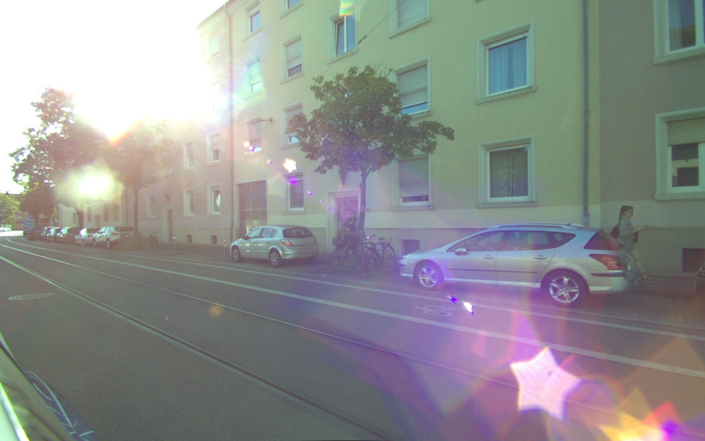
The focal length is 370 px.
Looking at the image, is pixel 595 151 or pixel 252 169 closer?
pixel 595 151

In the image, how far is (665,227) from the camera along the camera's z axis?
848cm

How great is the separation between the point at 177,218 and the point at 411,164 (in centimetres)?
1927

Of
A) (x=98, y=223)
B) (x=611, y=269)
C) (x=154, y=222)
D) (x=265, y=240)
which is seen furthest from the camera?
(x=98, y=223)

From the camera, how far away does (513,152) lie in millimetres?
11413

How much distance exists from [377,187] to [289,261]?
434cm

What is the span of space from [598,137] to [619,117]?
62 centimetres

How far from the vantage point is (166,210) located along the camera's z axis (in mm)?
27348

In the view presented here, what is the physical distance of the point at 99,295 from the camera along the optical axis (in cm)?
829

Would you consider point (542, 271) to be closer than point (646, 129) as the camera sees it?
Yes

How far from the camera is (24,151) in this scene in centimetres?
3006

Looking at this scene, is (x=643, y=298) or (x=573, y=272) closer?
(x=573, y=272)

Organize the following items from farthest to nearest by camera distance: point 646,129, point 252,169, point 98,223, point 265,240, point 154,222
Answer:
point 98,223, point 154,222, point 252,169, point 265,240, point 646,129

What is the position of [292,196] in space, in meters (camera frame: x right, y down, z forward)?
(-2.68, -1.12, 18.01)

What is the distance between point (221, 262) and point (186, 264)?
4.62ft

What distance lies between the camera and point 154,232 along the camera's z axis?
2883 centimetres

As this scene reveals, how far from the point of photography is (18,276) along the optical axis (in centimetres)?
1147

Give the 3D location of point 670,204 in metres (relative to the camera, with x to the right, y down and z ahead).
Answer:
(7.48, -0.34, 8.47)

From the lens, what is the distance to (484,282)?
746 cm

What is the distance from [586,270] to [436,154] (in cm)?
692

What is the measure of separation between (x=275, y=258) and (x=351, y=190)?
14.1 feet

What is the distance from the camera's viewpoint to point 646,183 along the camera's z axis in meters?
8.73

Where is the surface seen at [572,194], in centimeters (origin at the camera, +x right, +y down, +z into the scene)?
(602, -65, 977)
